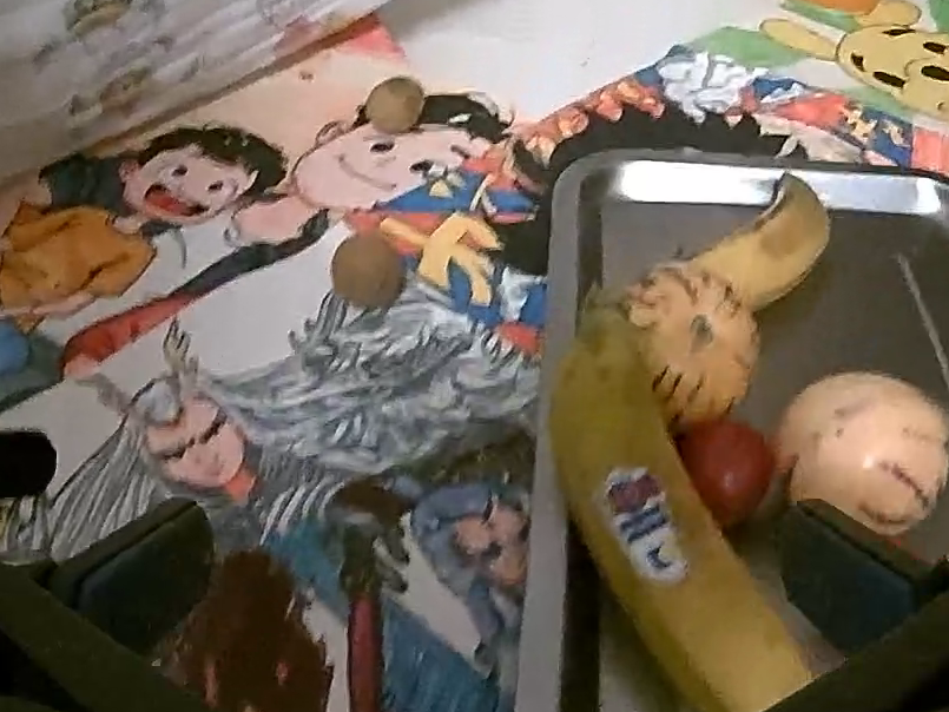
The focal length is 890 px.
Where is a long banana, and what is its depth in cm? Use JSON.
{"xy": [652, 521], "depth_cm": 21.9}
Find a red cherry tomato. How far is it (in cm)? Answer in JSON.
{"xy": [729, 470], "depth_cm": 24.3}
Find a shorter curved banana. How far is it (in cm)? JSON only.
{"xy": [788, 238], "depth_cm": 32.5}
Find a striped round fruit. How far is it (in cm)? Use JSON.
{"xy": [693, 350], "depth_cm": 25.7}
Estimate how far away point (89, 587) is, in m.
0.087
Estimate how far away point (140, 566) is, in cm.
9.7
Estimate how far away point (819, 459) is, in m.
0.227
